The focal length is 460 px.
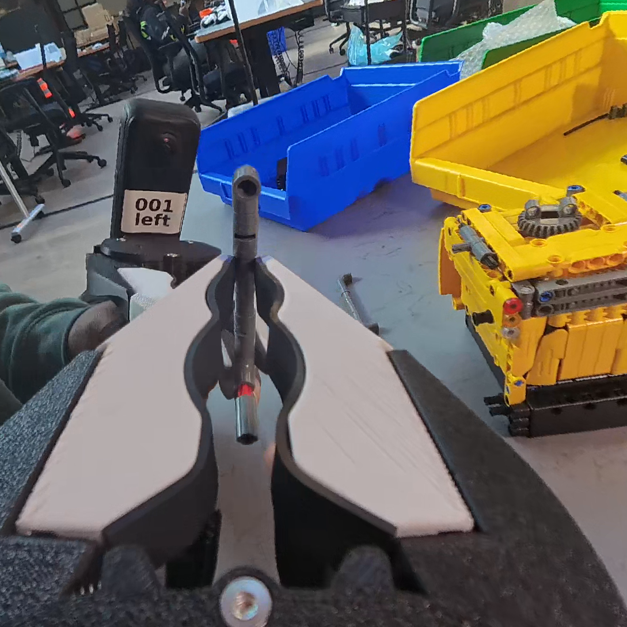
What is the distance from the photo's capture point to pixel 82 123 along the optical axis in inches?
178.66

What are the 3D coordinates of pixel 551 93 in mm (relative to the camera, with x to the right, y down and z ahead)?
(261, -249, 560)

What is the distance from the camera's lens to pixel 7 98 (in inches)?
133.37

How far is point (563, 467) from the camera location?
265 mm

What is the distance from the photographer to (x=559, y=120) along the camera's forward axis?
1.915 feet

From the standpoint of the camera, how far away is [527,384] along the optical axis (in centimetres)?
27.0

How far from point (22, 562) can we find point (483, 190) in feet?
1.47

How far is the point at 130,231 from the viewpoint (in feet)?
0.92

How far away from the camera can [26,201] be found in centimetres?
330.3

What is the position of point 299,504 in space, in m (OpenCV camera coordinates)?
(-0.003, 0.029, 0.073)

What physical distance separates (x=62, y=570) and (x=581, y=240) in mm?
254

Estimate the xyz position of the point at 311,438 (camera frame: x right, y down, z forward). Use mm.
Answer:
(-1, 20, 77)

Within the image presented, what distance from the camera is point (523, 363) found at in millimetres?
257

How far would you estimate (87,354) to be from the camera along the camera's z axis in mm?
88
